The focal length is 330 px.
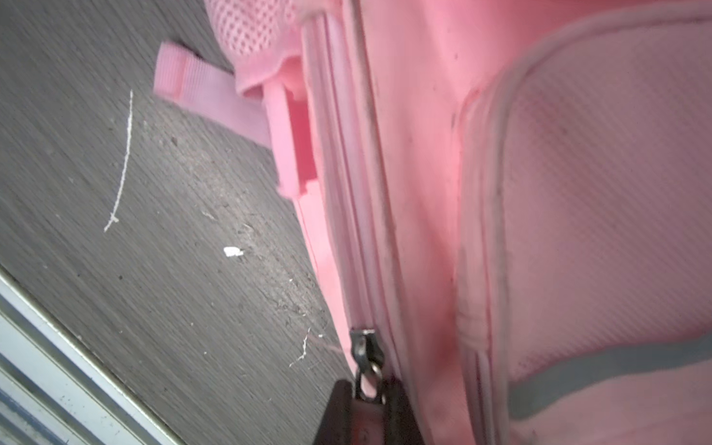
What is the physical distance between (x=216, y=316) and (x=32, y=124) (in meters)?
0.14

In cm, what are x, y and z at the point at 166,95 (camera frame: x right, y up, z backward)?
(-10.0, 6.4, -17.6)

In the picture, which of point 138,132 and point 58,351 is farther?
point 58,351

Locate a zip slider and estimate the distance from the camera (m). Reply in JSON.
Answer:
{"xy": [366, 359], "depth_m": 0.089}

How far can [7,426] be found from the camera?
23.5 centimetres

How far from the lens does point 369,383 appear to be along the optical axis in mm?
89

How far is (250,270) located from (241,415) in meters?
0.11

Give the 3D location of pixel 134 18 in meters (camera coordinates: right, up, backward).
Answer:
(-0.112, 0.097, -0.166)

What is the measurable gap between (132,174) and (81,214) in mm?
39

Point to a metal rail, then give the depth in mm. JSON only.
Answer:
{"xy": [26, 318], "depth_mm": 213}

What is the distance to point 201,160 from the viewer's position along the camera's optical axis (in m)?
0.19

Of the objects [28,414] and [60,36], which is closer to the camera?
[60,36]

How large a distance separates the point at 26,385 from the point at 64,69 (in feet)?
0.64

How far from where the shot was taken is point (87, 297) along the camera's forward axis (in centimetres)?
21.2

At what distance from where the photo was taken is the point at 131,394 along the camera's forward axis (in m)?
0.23

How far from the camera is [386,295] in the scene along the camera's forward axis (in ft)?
0.29

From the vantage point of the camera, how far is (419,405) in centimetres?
9.3

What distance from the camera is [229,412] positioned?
0.24m
